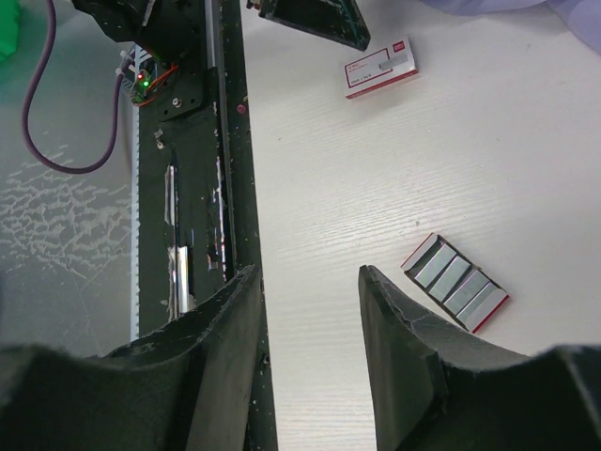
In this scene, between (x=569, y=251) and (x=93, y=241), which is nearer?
(x=569, y=251)

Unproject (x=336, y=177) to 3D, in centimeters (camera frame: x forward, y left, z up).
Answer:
(37.7, -3.4, 4.5)

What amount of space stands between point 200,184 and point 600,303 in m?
0.373

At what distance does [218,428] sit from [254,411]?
31.5cm

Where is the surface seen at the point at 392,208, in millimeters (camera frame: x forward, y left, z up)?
(348, -79, 15)

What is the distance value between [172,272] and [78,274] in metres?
0.151

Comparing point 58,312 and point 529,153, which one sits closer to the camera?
point 529,153

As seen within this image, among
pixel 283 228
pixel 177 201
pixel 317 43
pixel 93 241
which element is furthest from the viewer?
pixel 93 241

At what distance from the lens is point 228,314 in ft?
0.318

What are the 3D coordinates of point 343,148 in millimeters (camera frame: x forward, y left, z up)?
(381, -41, 72)

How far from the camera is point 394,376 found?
77 millimetres

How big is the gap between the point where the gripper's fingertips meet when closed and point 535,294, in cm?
21.7

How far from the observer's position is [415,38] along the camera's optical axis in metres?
0.372

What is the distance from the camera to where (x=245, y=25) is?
474 millimetres

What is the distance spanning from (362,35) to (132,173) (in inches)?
12.68

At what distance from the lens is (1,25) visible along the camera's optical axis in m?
0.679

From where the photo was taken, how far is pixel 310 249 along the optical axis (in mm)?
374

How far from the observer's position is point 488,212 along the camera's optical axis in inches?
12.26

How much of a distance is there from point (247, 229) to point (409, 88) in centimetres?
20.5

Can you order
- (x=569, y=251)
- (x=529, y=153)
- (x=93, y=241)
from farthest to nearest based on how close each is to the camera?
(x=93, y=241) > (x=529, y=153) > (x=569, y=251)

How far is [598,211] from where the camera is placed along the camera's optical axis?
0.914 feet

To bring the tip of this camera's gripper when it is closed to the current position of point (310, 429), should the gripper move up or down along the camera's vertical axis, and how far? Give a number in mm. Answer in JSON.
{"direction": "down", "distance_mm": 154}

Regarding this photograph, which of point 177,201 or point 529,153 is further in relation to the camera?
point 177,201

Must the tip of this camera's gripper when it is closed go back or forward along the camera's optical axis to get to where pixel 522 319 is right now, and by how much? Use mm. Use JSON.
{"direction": "forward", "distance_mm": 136}

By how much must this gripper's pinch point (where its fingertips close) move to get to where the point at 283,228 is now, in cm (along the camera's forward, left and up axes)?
(24.3, 2.0, 1.4)

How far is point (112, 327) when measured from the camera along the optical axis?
1.495 feet

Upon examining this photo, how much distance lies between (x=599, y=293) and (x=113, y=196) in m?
0.499
